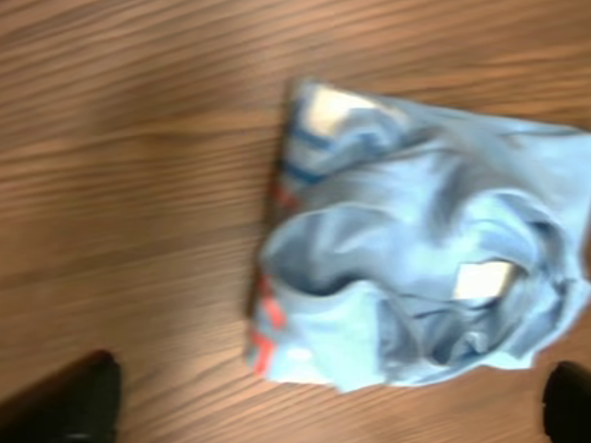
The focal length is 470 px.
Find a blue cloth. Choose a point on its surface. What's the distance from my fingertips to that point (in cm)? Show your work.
Where the fingertips would meet: pixel (331, 377), depth ≈ 9.5 cm
Blue cloth: pixel (425, 189), depth ≈ 26.7 cm
Forward = object depth − fingertip depth = 26.7 − 9.5 = 17.2 cm
Right of the fingertips ≈ 5.2 cm
Down from the fingertips ≈ -4.6 cm
Distance = √(forward² + right² + down²) = √(17.2² + 5.2² + (-4.6)²) = 18.5 cm
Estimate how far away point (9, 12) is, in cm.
24.5
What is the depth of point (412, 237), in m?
0.276
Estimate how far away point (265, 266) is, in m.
0.264
